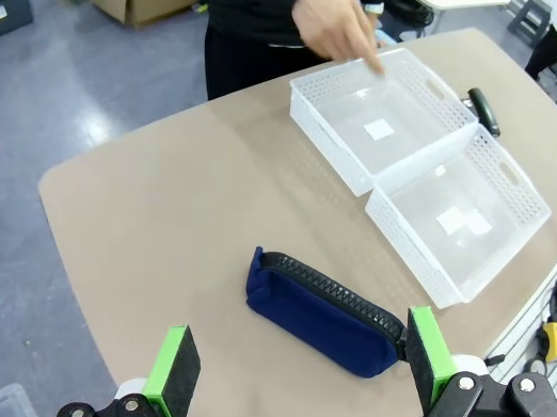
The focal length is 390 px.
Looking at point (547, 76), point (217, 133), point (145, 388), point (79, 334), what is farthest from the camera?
point (547, 76)

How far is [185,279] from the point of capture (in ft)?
1.631

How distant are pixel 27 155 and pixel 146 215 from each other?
4.828 feet

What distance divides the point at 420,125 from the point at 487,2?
2.876 ft

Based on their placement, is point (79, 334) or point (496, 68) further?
point (79, 334)

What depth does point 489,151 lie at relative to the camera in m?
0.637

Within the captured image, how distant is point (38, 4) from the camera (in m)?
2.210

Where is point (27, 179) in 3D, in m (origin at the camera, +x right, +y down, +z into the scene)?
(-1.142, -0.138, 1.509)

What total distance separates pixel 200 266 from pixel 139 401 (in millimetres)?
419

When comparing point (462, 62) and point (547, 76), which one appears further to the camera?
point (547, 76)

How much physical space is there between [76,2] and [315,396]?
2882 mm

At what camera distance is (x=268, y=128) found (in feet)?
2.111

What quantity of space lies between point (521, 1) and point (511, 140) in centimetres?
398.2

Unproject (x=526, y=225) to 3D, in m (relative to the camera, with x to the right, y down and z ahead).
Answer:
(0.447, 0.028, 0.600)

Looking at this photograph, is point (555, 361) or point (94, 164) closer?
point (94, 164)

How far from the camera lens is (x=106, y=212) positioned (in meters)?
0.526

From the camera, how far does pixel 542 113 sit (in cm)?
83.1

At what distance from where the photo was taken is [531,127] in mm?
789

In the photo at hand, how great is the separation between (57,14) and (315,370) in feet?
9.141

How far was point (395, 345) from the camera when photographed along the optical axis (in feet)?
1.348

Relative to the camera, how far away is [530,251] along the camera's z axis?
1.997ft

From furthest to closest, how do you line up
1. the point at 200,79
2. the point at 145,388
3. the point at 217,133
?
the point at 200,79
the point at 217,133
the point at 145,388

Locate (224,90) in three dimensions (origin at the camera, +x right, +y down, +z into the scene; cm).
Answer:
(-13.4, -30.0, 94.4)
